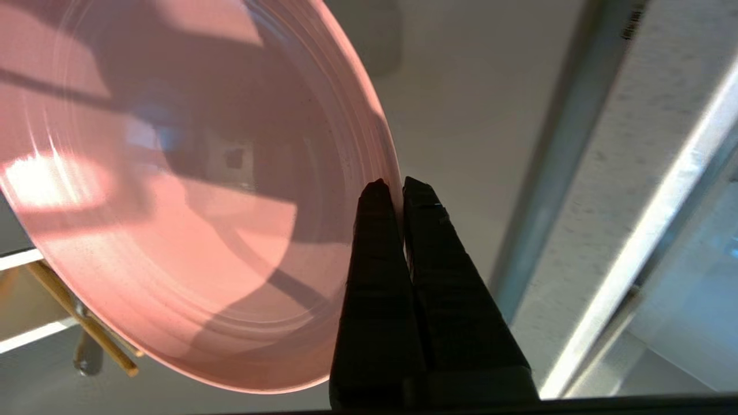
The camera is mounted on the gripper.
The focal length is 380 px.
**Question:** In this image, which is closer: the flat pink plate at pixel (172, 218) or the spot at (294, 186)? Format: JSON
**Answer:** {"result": "spot at (294, 186)"}

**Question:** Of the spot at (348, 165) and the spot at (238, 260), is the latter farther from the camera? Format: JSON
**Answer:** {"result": true}

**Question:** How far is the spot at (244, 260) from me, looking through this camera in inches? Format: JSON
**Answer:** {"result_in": 8.2}

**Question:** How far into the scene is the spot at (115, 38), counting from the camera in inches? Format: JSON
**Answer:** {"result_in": 6.9}

